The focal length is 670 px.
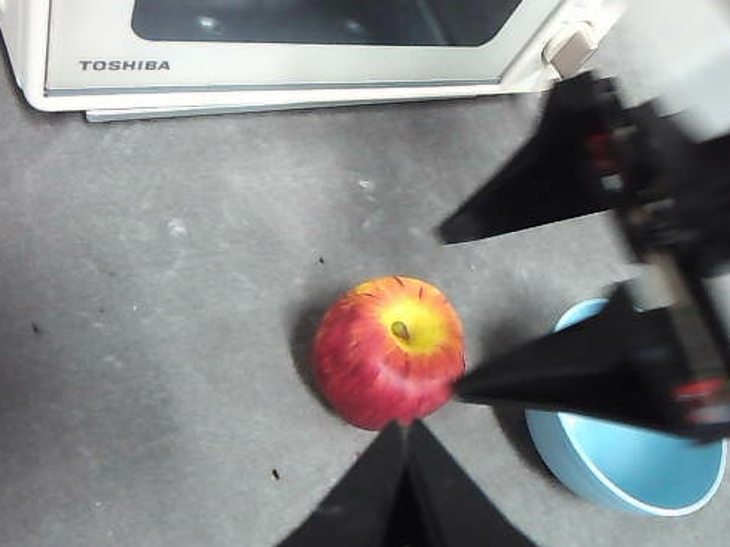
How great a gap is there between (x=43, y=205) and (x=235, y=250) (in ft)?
0.31

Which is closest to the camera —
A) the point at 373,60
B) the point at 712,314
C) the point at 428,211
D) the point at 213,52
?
the point at 712,314

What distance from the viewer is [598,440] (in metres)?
0.40

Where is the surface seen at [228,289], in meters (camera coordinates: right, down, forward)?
(-0.072, 0.008, 0.360)

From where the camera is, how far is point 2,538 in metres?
0.27

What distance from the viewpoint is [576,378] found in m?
0.24

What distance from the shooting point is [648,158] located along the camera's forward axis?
23.9cm

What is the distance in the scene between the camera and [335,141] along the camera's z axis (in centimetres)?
44.1

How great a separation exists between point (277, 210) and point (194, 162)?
0.173ft

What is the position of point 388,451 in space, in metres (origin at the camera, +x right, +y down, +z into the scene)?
(0.004, 0.028, 0.105)

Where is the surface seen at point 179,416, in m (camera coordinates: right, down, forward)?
(-0.086, 0.066, 0.319)

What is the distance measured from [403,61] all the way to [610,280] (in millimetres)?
217

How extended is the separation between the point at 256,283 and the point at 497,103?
269 millimetres

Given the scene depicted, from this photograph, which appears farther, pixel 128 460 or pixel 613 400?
pixel 128 460

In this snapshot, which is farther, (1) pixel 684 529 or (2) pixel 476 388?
(1) pixel 684 529

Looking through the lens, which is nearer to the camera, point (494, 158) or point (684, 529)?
point (684, 529)

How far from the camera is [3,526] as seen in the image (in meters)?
0.27

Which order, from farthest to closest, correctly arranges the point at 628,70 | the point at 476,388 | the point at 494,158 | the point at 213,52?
the point at 628,70 → the point at 494,158 → the point at 213,52 → the point at 476,388

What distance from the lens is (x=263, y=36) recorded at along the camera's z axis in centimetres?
34.8

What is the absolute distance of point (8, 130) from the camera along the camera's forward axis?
1.161 ft

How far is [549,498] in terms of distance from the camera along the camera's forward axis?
1.236ft

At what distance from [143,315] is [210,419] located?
0.06 meters

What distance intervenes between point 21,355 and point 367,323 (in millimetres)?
151
